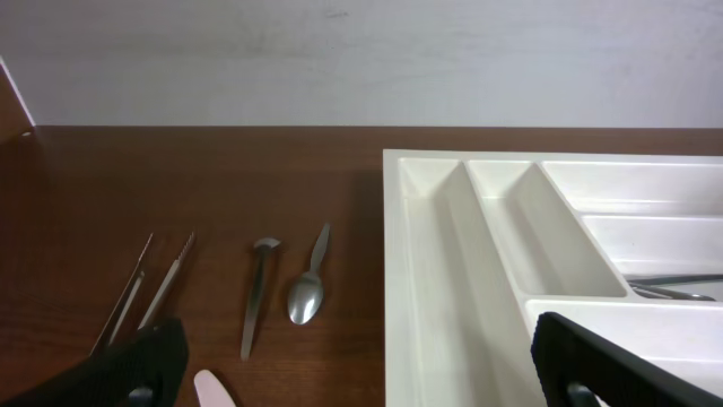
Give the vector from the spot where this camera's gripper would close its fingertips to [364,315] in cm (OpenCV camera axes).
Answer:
(0.2, 5.7, 20.4)

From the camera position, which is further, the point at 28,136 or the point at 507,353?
the point at 28,136

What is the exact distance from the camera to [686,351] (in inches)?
10.33

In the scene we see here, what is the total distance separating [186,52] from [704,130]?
85.1 centimetres

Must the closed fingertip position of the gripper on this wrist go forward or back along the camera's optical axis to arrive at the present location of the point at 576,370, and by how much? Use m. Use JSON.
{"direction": "back", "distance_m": 0.018}

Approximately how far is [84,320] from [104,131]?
42.2 cm

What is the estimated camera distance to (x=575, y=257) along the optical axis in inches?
12.56

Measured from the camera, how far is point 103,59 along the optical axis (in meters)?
0.561

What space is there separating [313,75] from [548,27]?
35.9 centimetres

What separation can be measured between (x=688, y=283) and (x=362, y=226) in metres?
0.307

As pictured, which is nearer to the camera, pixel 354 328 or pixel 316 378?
pixel 316 378

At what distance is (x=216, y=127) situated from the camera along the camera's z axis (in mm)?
614

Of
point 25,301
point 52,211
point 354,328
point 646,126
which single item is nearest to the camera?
point 354,328

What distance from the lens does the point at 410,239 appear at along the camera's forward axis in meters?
0.383

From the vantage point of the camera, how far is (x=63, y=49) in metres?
0.554

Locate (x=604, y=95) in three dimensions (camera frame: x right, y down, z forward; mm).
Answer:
(393, -177, 589)

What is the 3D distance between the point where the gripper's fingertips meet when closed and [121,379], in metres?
0.052

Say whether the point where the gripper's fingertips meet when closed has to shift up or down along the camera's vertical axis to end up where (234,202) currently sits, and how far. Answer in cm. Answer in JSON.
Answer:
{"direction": "up", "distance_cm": 3.6}

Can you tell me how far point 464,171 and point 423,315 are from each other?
0.597 feet

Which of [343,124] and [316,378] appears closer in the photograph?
[316,378]

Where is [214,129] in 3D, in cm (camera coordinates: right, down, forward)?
(-24.6, -12.4, 60.5)

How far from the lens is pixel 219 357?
26.9 cm

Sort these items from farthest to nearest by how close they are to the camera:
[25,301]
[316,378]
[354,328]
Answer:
1. [25,301]
2. [354,328]
3. [316,378]

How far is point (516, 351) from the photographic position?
0.812 ft

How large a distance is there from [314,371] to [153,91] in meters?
0.538

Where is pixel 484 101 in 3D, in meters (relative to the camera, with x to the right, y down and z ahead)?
(0.198, -0.168, 0.597)

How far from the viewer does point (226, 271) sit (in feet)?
1.116
